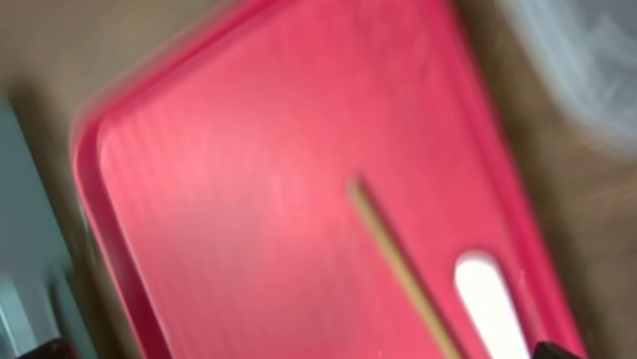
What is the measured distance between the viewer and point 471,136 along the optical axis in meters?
0.238

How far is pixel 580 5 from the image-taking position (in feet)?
0.683

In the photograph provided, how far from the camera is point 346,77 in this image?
0.866 feet

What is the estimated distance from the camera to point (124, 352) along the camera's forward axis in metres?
0.396

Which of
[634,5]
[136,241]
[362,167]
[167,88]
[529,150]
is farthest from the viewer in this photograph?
[136,241]

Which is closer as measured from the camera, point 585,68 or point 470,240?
point 585,68

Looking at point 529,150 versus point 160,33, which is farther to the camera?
point 160,33

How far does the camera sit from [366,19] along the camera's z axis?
9.99 inches

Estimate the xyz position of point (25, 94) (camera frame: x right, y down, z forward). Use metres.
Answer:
(-0.259, -0.075, 0.403)

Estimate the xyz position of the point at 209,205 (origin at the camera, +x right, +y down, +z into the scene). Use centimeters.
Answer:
(-7.6, 1.8, 32.3)

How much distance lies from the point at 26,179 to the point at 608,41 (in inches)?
16.95

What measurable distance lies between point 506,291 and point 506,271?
0.010 meters

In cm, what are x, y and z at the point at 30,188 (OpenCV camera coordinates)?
(-25.2, 0.8, 39.9)

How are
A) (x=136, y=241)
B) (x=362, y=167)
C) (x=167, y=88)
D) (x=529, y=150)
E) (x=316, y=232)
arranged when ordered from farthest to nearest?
(x=136, y=241)
(x=167, y=88)
(x=316, y=232)
(x=362, y=167)
(x=529, y=150)

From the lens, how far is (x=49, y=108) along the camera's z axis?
39.0 centimetres

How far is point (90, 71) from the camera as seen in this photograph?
36.1cm

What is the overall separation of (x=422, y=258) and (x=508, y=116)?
0.087m

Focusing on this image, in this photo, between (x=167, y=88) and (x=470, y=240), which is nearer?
(x=470, y=240)

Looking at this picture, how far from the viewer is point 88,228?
0.392 metres

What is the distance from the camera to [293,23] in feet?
0.897

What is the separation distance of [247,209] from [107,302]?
0.182 metres

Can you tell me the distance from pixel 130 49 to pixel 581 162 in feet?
0.979

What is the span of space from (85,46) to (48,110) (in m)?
0.074
